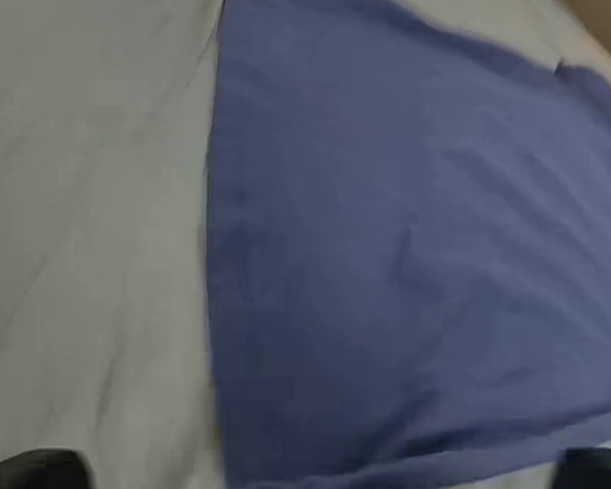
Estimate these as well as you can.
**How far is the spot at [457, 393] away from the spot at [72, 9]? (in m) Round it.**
0.39m.

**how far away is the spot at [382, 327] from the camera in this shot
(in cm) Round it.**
22cm.

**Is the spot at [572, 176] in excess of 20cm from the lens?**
Yes.

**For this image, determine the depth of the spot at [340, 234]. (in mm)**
243mm.

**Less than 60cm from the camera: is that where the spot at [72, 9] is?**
Yes.

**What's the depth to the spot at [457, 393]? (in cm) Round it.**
21cm.

